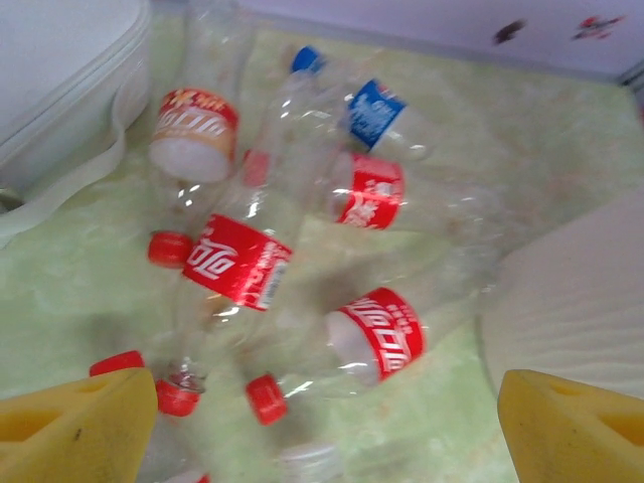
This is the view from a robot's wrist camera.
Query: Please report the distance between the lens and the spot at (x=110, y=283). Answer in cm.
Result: Around 28.3 cm.
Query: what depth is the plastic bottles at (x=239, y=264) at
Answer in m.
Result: Close to 0.245 m.
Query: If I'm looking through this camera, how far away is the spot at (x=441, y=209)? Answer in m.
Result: It's 0.373 m away.
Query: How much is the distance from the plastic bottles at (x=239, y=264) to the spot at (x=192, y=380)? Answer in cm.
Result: It's about 8.7 cm.
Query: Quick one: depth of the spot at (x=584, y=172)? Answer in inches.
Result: It's roughly 20.6 in from the lens.
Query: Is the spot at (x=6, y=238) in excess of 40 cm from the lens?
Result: No
